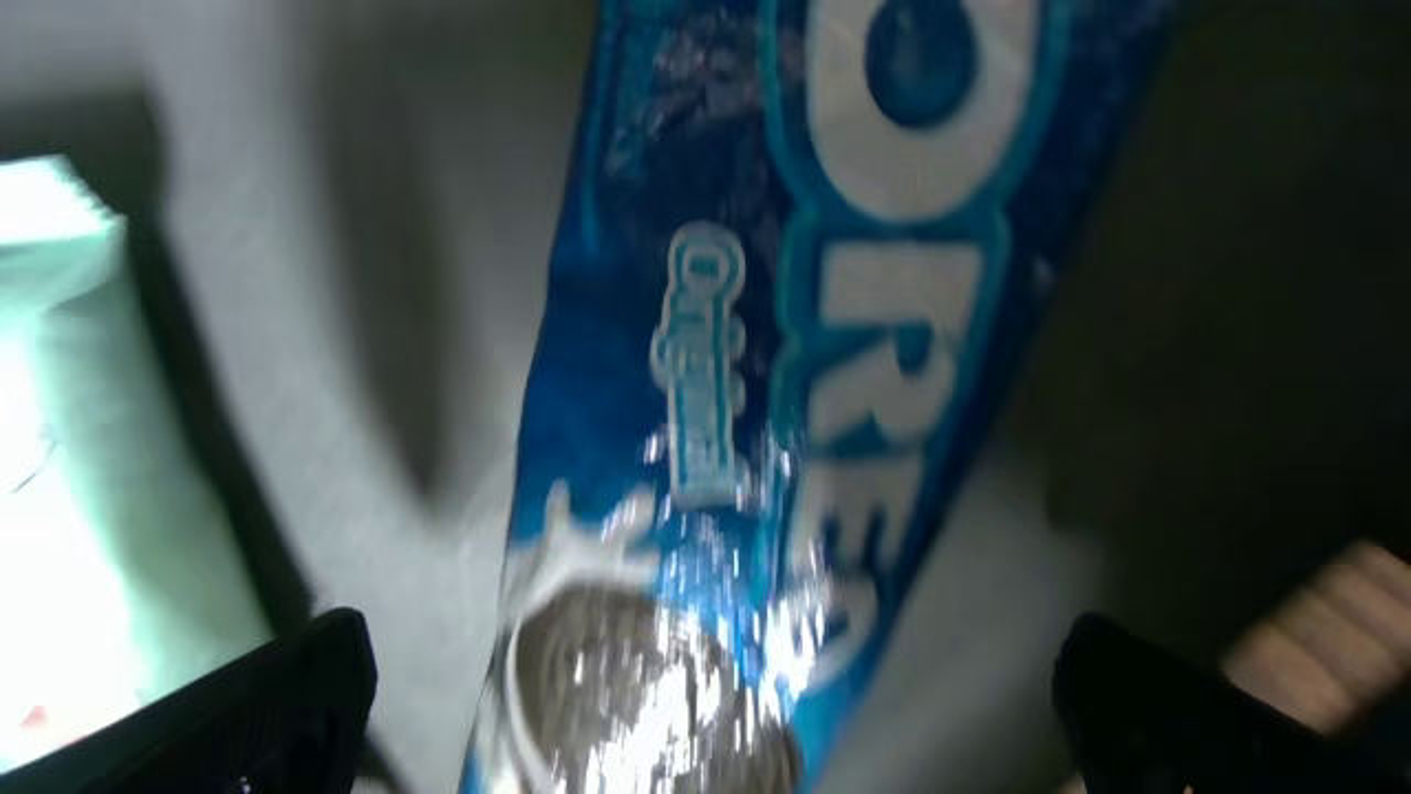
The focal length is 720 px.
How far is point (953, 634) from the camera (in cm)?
11.7
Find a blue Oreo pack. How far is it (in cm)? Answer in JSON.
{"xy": [845, 151], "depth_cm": 7.0}
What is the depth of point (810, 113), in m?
0.07
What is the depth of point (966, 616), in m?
0.12
